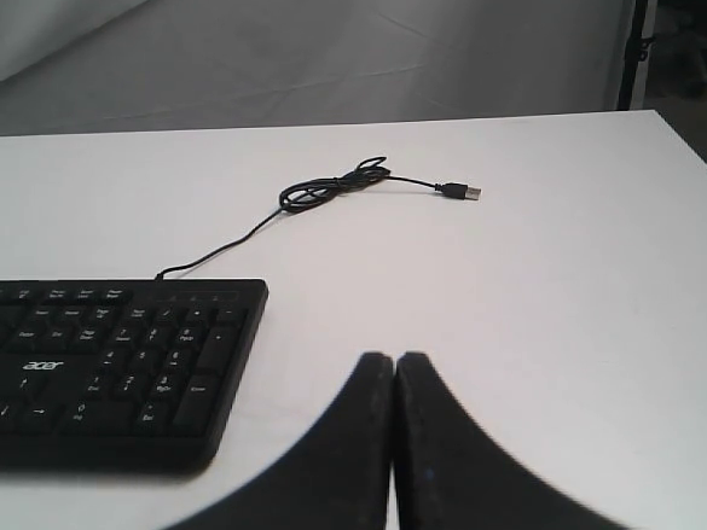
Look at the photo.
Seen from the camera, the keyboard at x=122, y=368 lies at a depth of 12.4 inches.
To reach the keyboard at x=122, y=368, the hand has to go left.
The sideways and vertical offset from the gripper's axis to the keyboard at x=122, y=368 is 5.4 inches to the left and 3.6 inches down.
